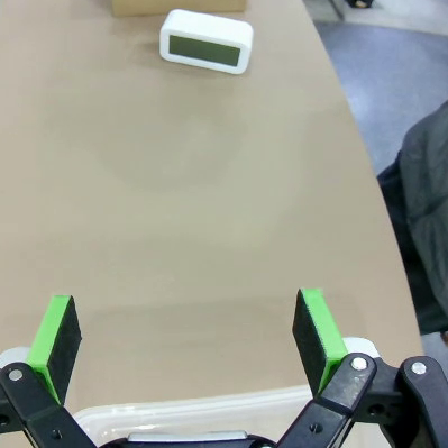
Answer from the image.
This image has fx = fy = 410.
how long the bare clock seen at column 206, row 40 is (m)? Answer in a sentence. A ruler laid along the bare clock seen at column 206, row 40 would read about 0.14 metres.
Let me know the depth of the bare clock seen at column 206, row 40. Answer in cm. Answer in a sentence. In this image, the depth of the bare clock seen at column 206, row 40 is roughly 57 centimetres.
